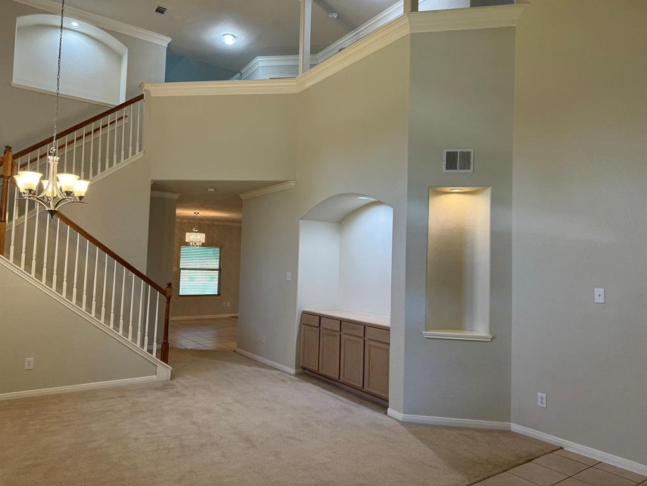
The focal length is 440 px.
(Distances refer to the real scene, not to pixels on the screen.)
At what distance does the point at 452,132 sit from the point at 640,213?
5.43 ft

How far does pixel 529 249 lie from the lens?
3.88m

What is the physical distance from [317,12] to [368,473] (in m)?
6.45

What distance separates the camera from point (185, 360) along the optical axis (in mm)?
6371

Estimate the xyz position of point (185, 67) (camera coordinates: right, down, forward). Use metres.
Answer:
(-2.69, -3.42, 8.61)

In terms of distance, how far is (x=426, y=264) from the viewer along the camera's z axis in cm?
415

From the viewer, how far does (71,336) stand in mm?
4641

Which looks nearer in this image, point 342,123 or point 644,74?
point 644,74

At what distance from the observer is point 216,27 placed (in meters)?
7.32

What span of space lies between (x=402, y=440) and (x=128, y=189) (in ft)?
14.9

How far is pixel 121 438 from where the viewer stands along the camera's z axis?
11.4ft

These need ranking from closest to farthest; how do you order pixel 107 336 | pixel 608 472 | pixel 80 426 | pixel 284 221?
pixel 608 472 < pixel 80 426 < pixel 107 336 < pixel 284 221

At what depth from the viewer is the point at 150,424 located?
12.5ft

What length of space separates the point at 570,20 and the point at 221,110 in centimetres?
411

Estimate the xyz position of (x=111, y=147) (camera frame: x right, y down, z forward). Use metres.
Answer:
(-3.01, -1.36, 6.27)

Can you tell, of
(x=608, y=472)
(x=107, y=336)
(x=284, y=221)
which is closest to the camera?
(x=608, y=472)

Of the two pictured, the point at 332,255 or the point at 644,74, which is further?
the point at 332,255

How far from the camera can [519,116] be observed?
4000 millimetres

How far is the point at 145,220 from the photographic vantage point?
5988 mm

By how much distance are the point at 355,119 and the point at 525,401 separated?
3273 mm

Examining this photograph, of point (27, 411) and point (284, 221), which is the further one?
point (284, 221)

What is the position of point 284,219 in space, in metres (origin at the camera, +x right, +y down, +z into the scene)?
(-0.53, -0.32, 6.06)

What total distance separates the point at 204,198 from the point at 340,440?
520 cm
